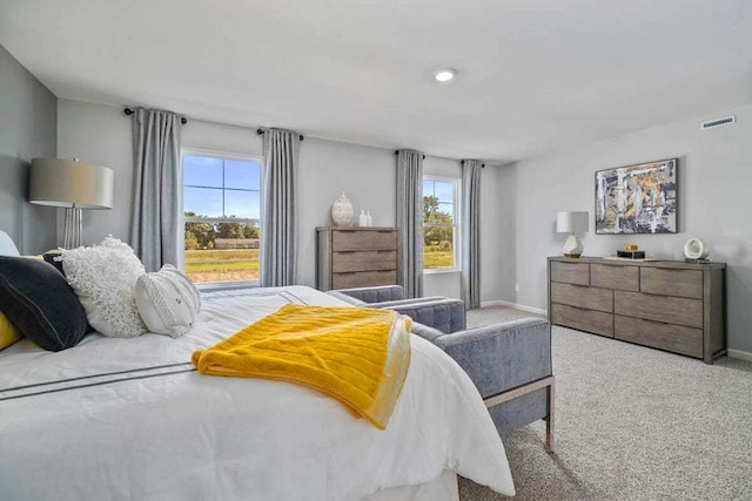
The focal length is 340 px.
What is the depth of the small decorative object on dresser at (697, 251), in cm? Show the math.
Edges: (683, 251), (708, 251)
True size ≈ 25.5 cm
Apparent size = 708 - 683 = 25 px
Depth = focal length × true size / apparent size = 340 × 25.5 / 25 = 346.8 cm
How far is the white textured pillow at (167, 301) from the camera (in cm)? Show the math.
Edges: (169, 264), (169, 336)
True size ≈ 30.9 cm
Apparent size = 336 - 264 = 72 px
Depth = focal length × true size / apparent size = 340 × 30.9 / 72 = 145.9 cm
